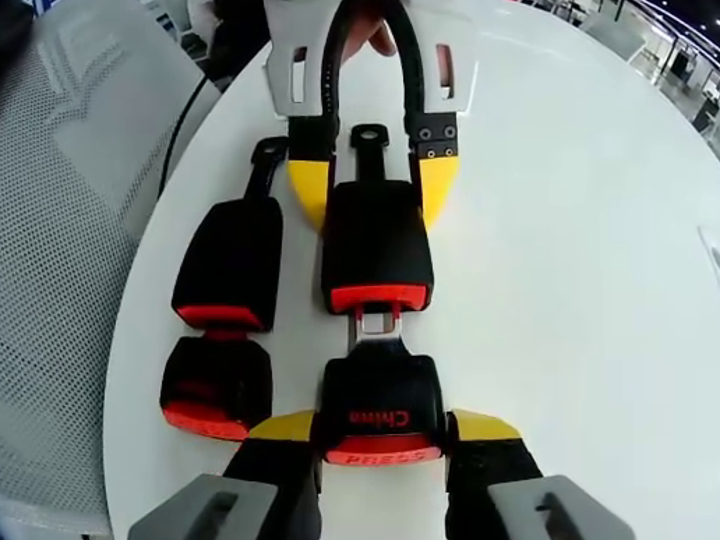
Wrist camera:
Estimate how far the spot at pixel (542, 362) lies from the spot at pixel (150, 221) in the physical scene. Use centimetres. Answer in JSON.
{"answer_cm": 28.3}
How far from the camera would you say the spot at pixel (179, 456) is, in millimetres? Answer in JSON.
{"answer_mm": 110}
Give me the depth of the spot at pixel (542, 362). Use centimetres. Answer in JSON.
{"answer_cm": 13.1}
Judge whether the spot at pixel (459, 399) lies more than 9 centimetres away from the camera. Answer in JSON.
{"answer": true}
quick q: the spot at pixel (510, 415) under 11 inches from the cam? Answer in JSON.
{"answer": true}
